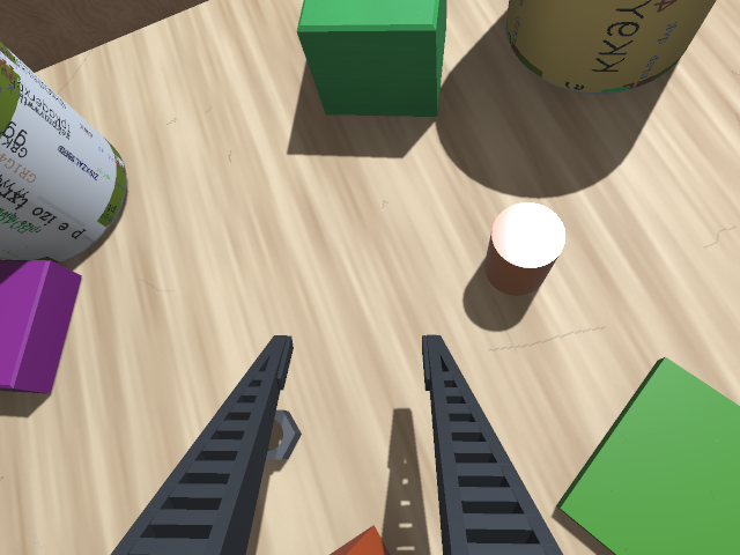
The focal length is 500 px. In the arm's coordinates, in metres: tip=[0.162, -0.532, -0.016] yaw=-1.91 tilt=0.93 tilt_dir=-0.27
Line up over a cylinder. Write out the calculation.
Cylinder: at (523, 248)
Where the gripper would land if lowered vertically: (373, 362)
Offset right in the picture ≈ 0.051 m
Offset up in the picture ≈ 0.031 m
Picture right, in the arm's axes = (cos(yaw), sin(yaw)) = (cos(-1.91), sin(-1.91)) = (-0.333, -0.943)
Picture up, in the arm's axes = (-sin(yaw), cos(yaw)) = (0.943, -0.333)
Move = offset right × picture right + offset up × picture up = 0.051 × (-0.333, -0.943) + 0.031 × (0.943, -0.333) = (0.012, -0.058) m
New position = tip + move = (0.162, -0.532) + (0.012, -0.058) = (0.174, -0.590) m
Length of the move = √(0.012² + (-0.058)²) = 0.059 m
Already lined up (within 0.02 m)? 0.059 ≥ 0.02, so no
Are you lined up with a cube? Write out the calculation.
Cube: at (375, 54)
Where the gripper would land if lowered vertically: (373, 362)
Offset right in the picture ≈ 0.004 m
Offset up in the picture ≈ 0.105 m
Picture right, in the arm's axes = (cos(yaw), sin(yaw)) = (cos(-1.91), sin(-1.91)) = (-0.333, -0.943)
Picture up, in the arm's axes = (-sin(yaw), cos(yaw)) = (0.943, -0.333)
Move = offset right × picture right + offset up × picture up = 0.004 × (-0.333, -0.943) + 0.105 × (0.943, -0.333) = (0.098, -0.039) m
New position = tip + move = (0.162, -0.532) + (0.098, -0.039) = (0.260, -0.571) m
Length of the move = √(0.098² + (-0.039)²) = 0.105 m
Lined up (within 0.02 m)? 0.105 ≥ 0.02, so no
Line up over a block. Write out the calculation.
Block: at (34, 322)
Where the gripper would land if lowered vertically: (373, 362)
Offset right in the picture ≈ -0.125 m
Offset up in the picture ≈ 0.013 m
Picture right, in the arm's axes = (cos(yaw), sin(yaw)) = (cos(-1.91), sin(-1.91)) = (-0.333, -0.943)
Picture up, in the arm's axes = (-sin(yaw), cos(yaw)) = (0.943, -0.333)
Move = offset right × picture right + offset up × picture up = -0.125 × (-0.333, -0.943) + 0.013 × (0.943, -0.333) = (0.054, 0.114) m
New position = tip + move = (0.162, -0.532) + (0.054, 0.114) = (0.216, -0.418) m
Length of the move = √(0.054² + 0.114²) = 0.126 m
Already lined up (within 0.02 m)? 0.126 ≥ 0.02, so no
